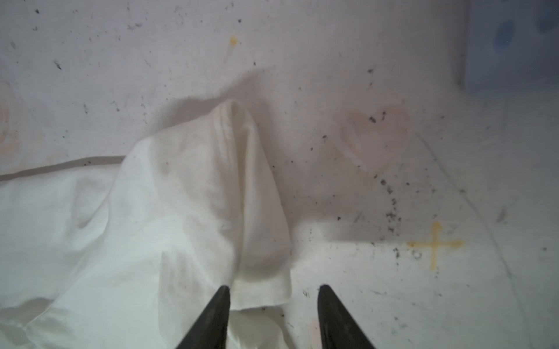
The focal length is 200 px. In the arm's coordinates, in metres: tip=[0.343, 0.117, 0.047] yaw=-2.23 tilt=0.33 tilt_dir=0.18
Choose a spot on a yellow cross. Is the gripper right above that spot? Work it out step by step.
Yellow cross: at (434, 243)
Going straight down, the gripper lands at: (286, 250)
Gap right in the picture ~ 0.082 m
Gap up in the picture ~ 0.015 m
Picture right, in the arm's axes = (cos(yaw), sin(yaw)) = (cos(-2.23), sin(-2.23)) = (-0.612, -0.790)
Picture up, in the arm's axes = (-sin(yaw), cos(yaw)) = (0.790, -0.612)
Move = gap right * picture right + gap up * picture up = 0.082 * (-0.612, -0.790) + 0.015 * (0.790, -0.612) = (-0.038, -0.074) m
Target = tip + move = (0.343, 0.117) + (-0.038, -0.074) = (0.305, 0.043) m
Length of the move = sqrt((-0.038)**2 + (-0.074)**2) = 0.083 m
Lined up (within 0.02 m)? 0.083 >= 0.02, so no
